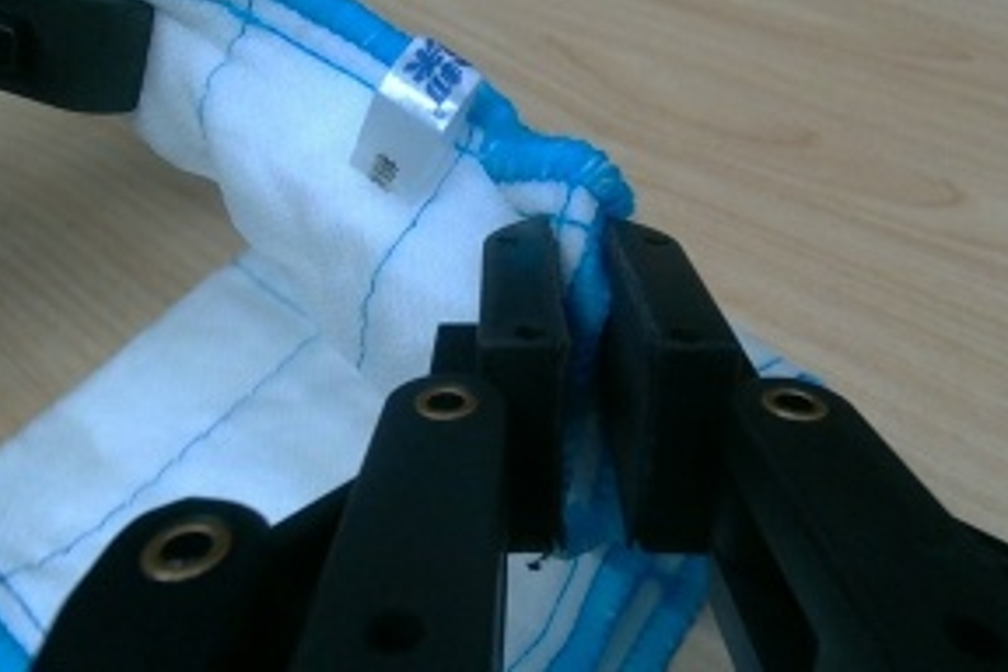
[request] Give the true size of the small white label along its longest axis. Use meters.
[reply] 0.021
[request] I'm curious how wide the small white label is. Use meters.
[reply] 0.011
[request] At what distance from the camera does the cloth appear, in meters?
[reply] 0.179
